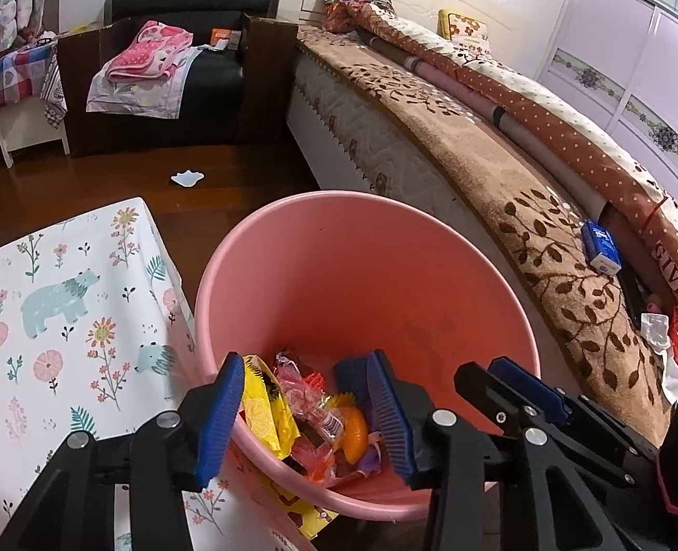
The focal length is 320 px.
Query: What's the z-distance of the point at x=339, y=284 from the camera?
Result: I'd say 29.9cm.
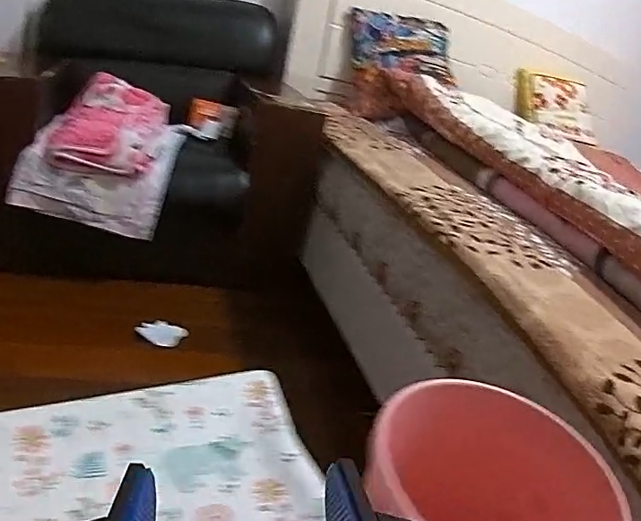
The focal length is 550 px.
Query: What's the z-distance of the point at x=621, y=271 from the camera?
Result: I'd say 85.7cm.
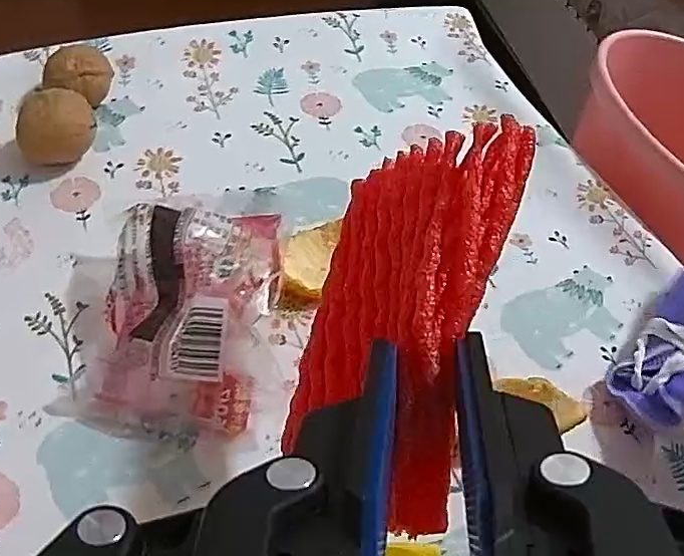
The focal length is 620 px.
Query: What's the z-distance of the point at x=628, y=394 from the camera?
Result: I'd say 21.8cm.
